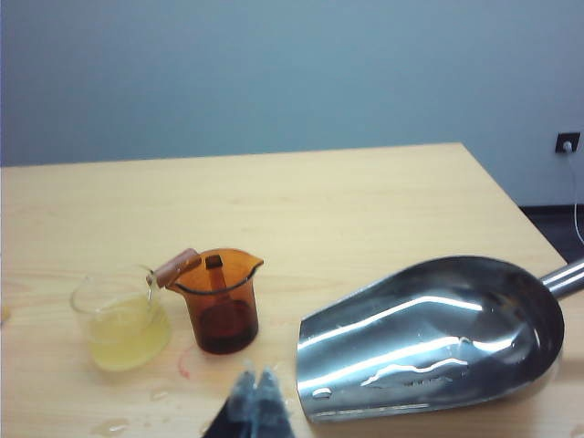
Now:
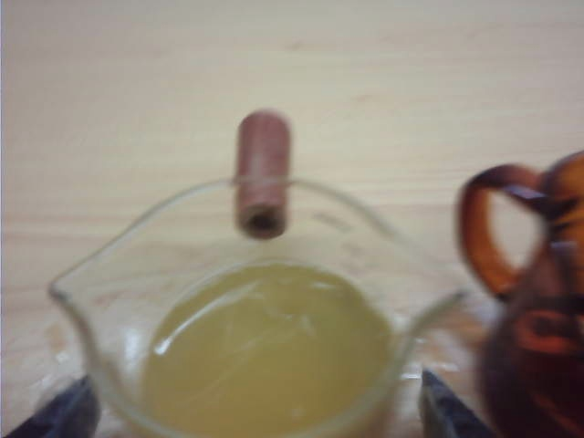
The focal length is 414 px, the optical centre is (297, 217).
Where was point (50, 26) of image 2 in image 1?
[124, 183]
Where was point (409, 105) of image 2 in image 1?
[267, 230]
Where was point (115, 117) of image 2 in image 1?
[134, 231]
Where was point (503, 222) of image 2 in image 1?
[262, 280]
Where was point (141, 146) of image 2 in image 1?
[139, 244]
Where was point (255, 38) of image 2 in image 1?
[220, 193]
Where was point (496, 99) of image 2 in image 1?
[311, 229]
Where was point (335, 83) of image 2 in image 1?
[241, 218]
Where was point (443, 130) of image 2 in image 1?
[272, 242]
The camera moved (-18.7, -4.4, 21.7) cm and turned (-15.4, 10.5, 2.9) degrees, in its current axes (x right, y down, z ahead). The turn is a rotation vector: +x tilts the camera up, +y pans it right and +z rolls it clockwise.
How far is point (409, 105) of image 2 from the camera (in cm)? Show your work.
Same point in image 1: (267, 230)
Lens distortion: small
With the camera's turn undone = (267, 230) rotated by (15.4, -10.5, -2.9) degrees = (184, 119)
Parallax in x = 184 − 409 = -225 px
Pixels from centre = 184 − 297 = -113 px
Depth = (focal length × move right − pixels from centre × move ahead) / parallax = (414 × (-18.7) − (-113) × 21.7) / (-225) = (-7741.8 − (-2452.1)) / (-225) = -5289.7 / (-225) = 23.5 cm
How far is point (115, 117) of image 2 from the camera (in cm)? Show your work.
Same point in image 1: (134, 231)
Lens distortion: small
With the camera's turn undone = (134, 231) rotated by (15.4, -10.5, -2.9) degrees = (30, 125)
Parallax in x = 30 − 115 = -85 px
Pixels from centre = 30 − 297 = -267 px
Depth = (focal length × move right − pixels from centre × move ahead) / parallax = (414 × (-18.7) − (-267) × 21.7) / (-85) = (-7741.8 − (-5793.9)) / (-85) = -1947.9 / (-85) = 22.9 cm
